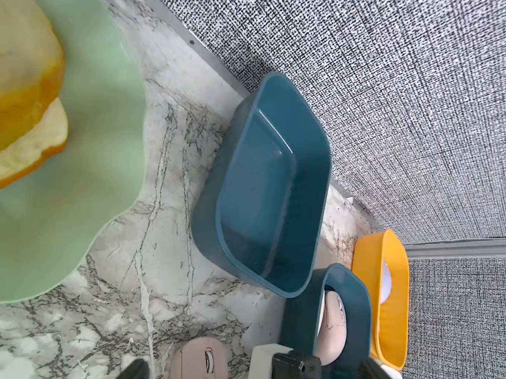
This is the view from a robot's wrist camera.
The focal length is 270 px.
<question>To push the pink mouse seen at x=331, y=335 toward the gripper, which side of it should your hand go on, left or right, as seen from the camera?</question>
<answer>right</answer>
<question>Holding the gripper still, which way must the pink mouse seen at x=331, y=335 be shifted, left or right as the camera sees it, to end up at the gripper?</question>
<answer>left</answer>
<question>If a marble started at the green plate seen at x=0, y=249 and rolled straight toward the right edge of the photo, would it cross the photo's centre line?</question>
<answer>yes</answer>
